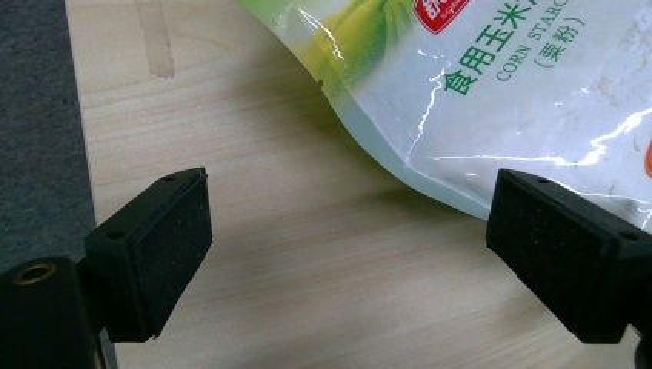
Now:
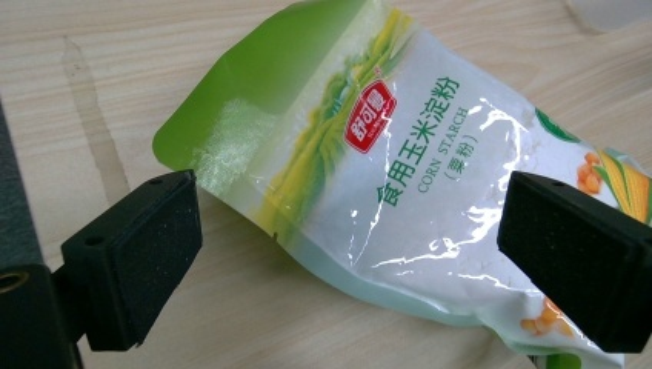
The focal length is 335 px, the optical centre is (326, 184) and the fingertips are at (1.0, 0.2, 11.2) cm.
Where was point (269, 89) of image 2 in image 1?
out of view
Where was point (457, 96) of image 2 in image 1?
out of view
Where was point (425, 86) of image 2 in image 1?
out of view
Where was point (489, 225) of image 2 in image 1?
[587, 118]
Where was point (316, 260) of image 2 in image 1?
[364, 132]
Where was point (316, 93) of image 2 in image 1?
out of view
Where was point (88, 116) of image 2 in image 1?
out of view
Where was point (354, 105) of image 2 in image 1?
out of view
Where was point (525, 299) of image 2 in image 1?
[631, 210]
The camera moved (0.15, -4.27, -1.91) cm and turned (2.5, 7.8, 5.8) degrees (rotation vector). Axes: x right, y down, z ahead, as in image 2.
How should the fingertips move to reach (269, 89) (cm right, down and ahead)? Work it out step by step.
In image 1: out of view, so can't triangulate
Estimated depth ≈ 13.3 cm
Right of the camera = (x − centre x) × depth / focal length = (269 − 326) × 13.3 / 335 = -2.3 cm
Down from the camera = (y − centre y) × depth / focal length = (89 − 184) × 13.3 / 335 = -3.8 cm
From the fingertips = (right, down, depth) − fingertips = (-2.3, -3.8, 13.3) − (1.0, 0.2, 11.2) = (-3.3, -4.0, 2.1) cm
If I closed now, would that point be between the fingertips? no
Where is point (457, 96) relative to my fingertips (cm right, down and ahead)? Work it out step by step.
In image 1: out of view, so can't triangulate
Estimated depth ≈ 15.3 cm
Right of the camera = (x − centre x) × depth / focal length = (457 − 326) × 15.3 / 335 = 6.0 cm
Down from the camera = (y − centre y) × depth / focal length = (96 − 184) × 15.3 / 335 = -4.0 cm
From the fingertips = (right, down, depth) − fingertips = (6.0, -4.0, 15.3) − (1.0, 0.2, 11.2) = (5.0, -4.2, 4.1) cm
If I closed now, would that point be between the fingertips? no
